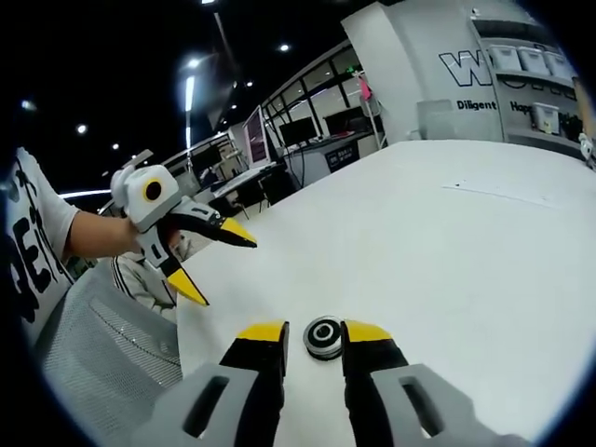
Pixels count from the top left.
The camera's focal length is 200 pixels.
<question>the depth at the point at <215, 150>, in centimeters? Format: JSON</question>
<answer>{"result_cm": 305.7}</answer>
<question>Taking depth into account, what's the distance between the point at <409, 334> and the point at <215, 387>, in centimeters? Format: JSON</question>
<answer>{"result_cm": 16.7}</answer>
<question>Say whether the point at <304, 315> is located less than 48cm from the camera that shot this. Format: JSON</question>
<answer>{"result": true}</answer>
